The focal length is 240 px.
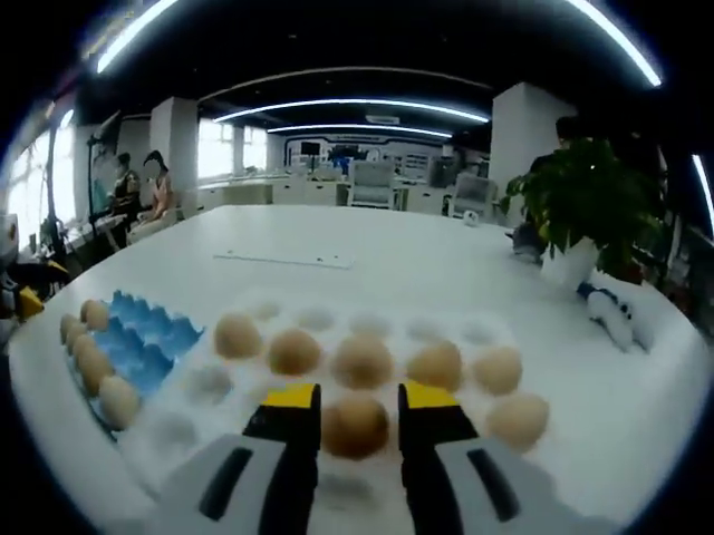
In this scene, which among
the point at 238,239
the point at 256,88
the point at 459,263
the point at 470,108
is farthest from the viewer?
the point at 470,108

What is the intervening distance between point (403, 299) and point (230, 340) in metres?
0.225

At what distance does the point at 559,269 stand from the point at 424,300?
346 mm

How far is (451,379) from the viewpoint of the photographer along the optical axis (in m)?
0.140

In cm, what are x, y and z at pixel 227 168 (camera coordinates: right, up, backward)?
(-337.9, 272.4, -480.2)

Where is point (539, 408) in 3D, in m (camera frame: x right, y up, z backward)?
(0.110, -0.081, -0.094)

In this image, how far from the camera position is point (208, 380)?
131mm

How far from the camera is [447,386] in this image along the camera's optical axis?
139 mm

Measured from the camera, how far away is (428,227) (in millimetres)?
719

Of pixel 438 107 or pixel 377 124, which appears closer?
pixel 438 107

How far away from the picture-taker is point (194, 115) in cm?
272.1

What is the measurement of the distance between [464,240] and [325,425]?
0.627m

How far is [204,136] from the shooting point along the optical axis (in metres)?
3.753

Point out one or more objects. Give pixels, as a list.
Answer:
- potted plant [580,206]
- white tray [482,332]
- blue egg tray [147,334]

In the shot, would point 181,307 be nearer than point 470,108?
Yes

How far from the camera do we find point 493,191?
2258 millimetres

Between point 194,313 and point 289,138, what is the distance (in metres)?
7.313

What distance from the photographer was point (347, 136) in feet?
19.490
